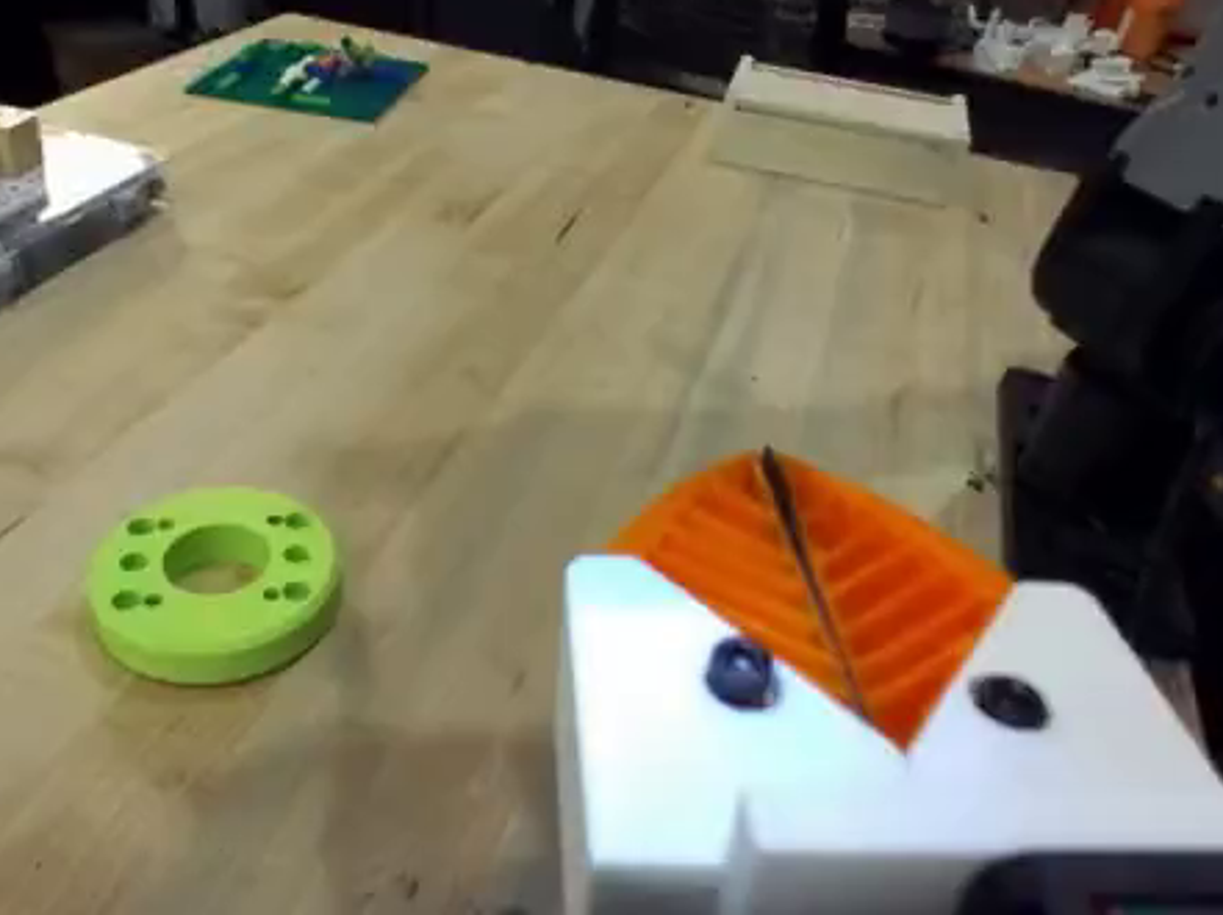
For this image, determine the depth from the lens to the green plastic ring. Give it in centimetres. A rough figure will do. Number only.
36
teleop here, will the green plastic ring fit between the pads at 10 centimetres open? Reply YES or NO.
YES
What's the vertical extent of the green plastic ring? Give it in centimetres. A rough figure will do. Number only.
2
